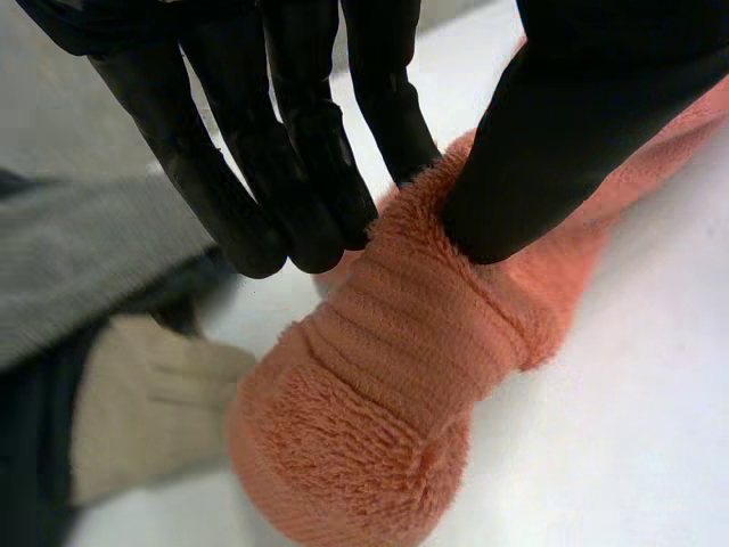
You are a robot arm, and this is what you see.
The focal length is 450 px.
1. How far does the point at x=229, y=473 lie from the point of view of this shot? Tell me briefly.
The distance from the camera to the point at x=229, y=473 is 9.6 inches.
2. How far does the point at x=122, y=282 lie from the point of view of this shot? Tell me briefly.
The distance from the camera to the point at x=122, y=282 is 11.1 inches.
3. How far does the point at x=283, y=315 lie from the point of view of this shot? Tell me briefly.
The distance from the camera to the point at x=283, y=315 is 12.4 inches.
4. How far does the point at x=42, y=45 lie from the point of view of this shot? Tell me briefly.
The distance from the camera to the point at x=42, y=45 is 19.9 inches.
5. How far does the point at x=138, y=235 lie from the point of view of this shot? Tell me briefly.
The distance from the camera to the point at x=138, y=235 is 12.1 inches.
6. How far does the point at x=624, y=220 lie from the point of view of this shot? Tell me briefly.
The distance from the camera to the point at x=624, y=220 is 10.8 inches.
